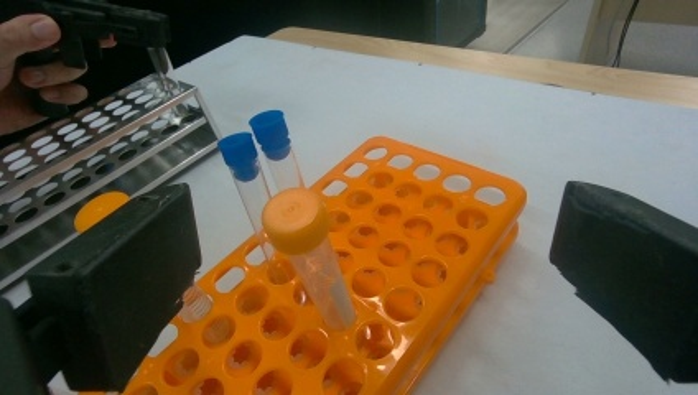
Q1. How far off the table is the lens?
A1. 207 mm

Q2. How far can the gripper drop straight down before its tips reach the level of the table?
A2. 124 mm

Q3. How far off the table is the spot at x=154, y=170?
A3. 20 mm

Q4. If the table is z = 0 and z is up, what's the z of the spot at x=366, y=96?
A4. 0 mm

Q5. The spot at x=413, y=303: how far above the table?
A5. 44 mm

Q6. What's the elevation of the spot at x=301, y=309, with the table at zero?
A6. 48 mm

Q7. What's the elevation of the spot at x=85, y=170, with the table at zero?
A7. 47 mm

